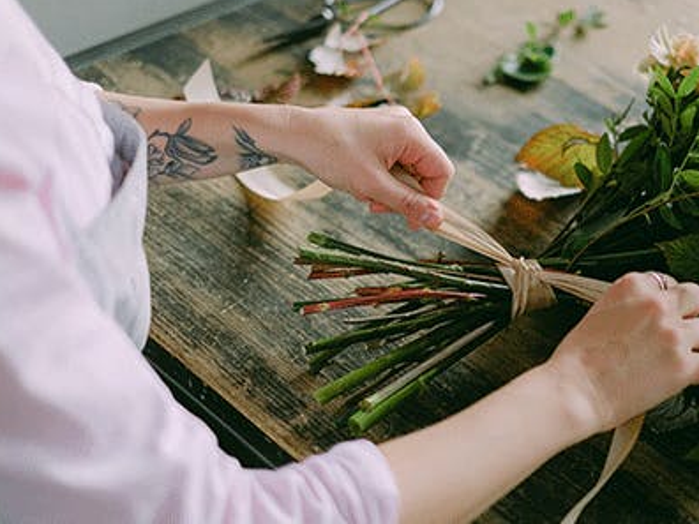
> With the gripper opened to 0.04 meters, will the bundle of stems fit between the fingers? Yes or no?
no
> Looking at this photo, is the bundle of stems or the scissors farther from where the picture was taken?
the scissors
